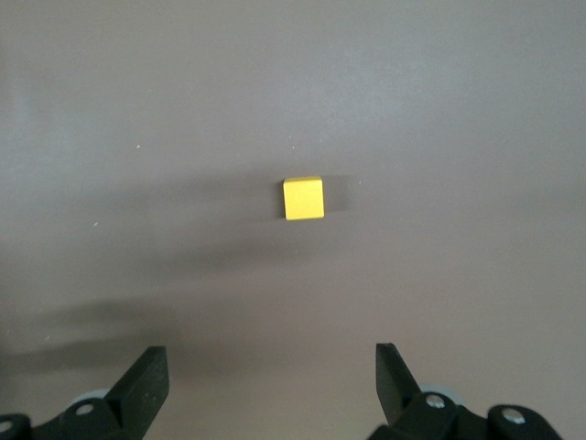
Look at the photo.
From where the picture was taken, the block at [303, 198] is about 18 inches away.
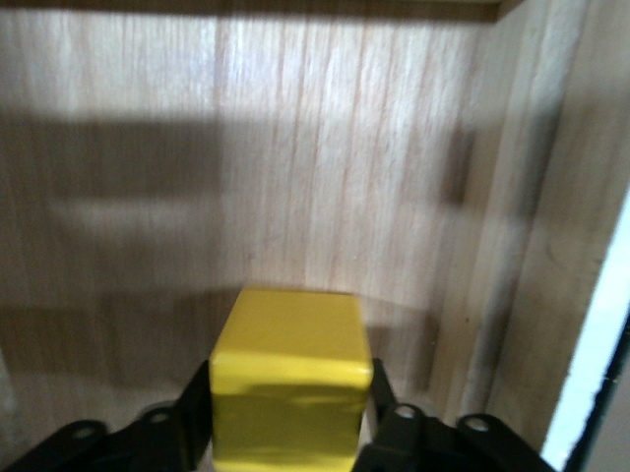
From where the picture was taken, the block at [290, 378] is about 4 inches away.
